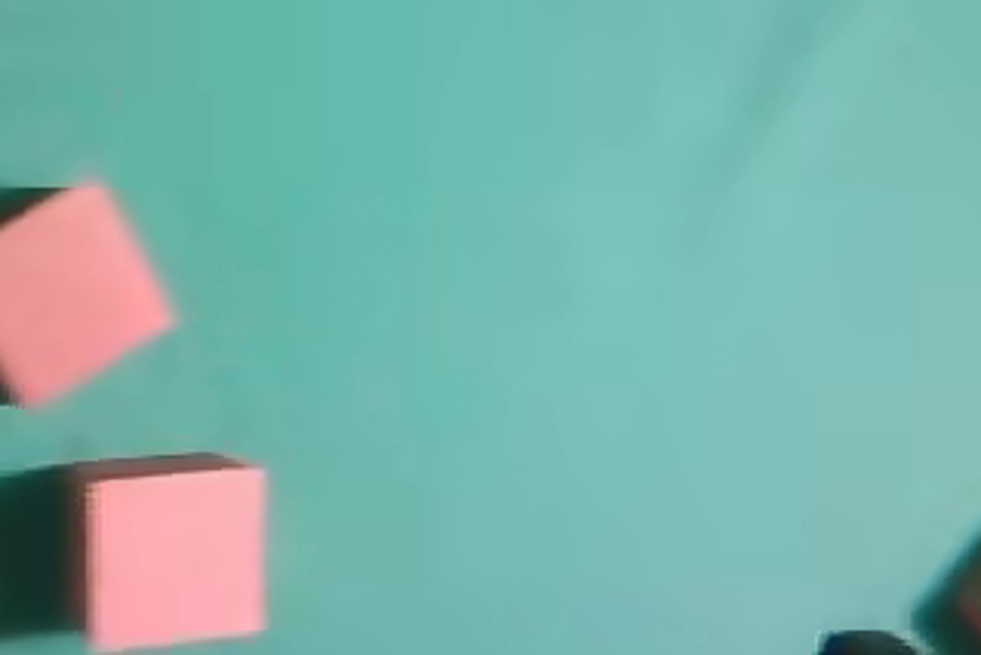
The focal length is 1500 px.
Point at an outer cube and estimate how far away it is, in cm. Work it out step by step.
Location: (173, 527)
Opposite edges: (170, 456), (174, 644)
Apparent size = √((174 - 170)² + (644 - 456)²) = 188 px
Actual size ≈ 3.4 cm
Distance from the camera = focal length × actual size / apparent size = 1500 × 3.4 / 188 = 27.1 cm
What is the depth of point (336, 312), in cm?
31.1
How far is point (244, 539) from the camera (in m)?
0.275
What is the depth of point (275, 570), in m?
0.306
